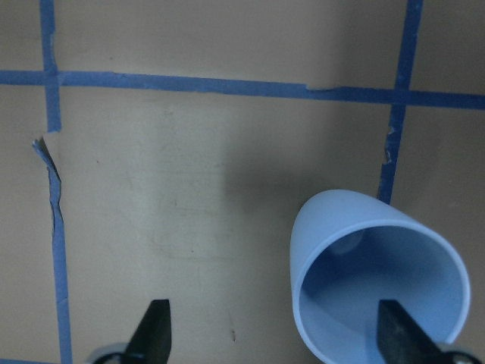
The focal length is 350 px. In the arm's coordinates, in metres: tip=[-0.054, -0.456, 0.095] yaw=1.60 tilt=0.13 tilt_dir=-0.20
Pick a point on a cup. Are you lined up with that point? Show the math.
Cup: pixel (359, 253)
Going straight down, the gripper lands at: (265, 228)
Gap right in the image ≈ 0.069 m
Gap up in the image ≈ -0.016 m
Image right, in the arm's axes = (cos(yaw), sin(yaw)) = (cos(1.60), sin(1.60)) = (-0.029, 1.000)
Image up, in the arm's axes = (-sin(yaw), cos(yaw)) = (-1.000, -0.029)
Move = gap right × image right + gap up × image up = 0.069 × (-0.029, 1.000) + (-0.016) × (-1.000, -0.029) = (0.014, 0.069) m
Target = tip + move = (-0.054, -0.456) + (0.014, 0.069) = (-0.040, -0.387) m
Length of the move = √(0.014² + 0.069²) = 0.070 m
Lined up (within 0.02 m)? 0.070 ≥ 0.02, so no
